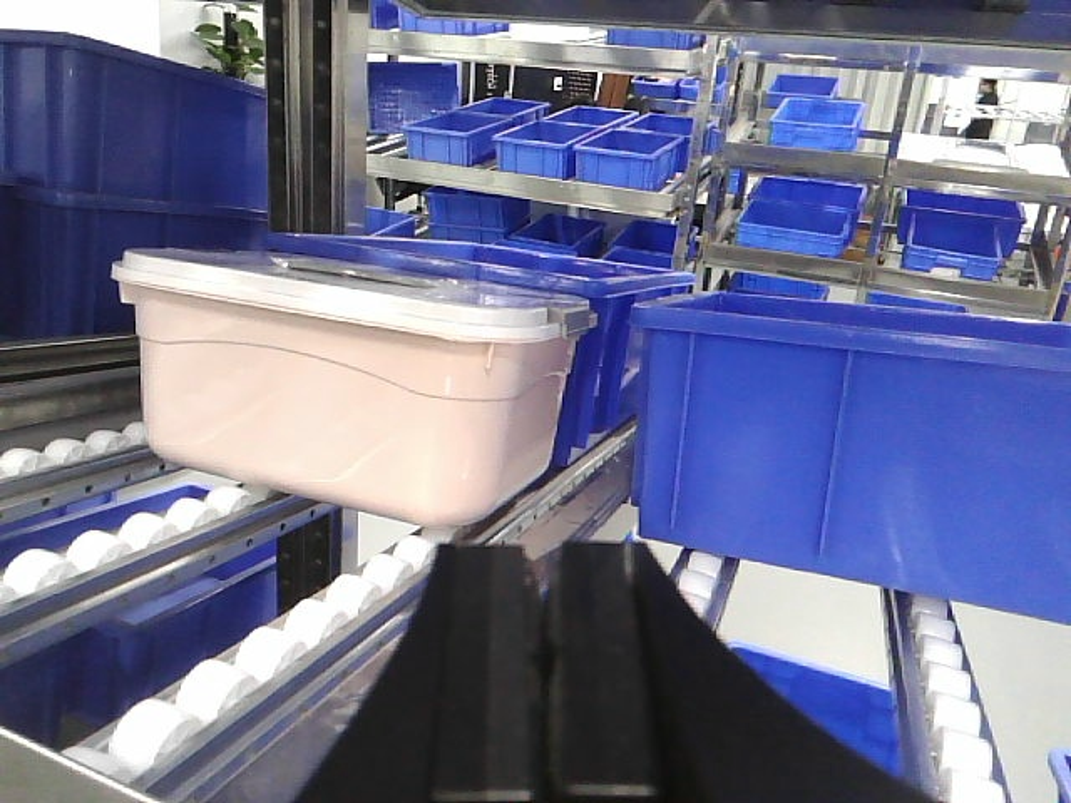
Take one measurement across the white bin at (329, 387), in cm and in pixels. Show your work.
Real span ≈ 30.0 cm
Endpoints: (141, 366), (559, 414)
Span in pixels = √((559 − 141)² + (414 − 366)²) = 421 px
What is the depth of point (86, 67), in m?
0.805
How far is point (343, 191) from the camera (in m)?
0.918
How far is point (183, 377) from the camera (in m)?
0.574
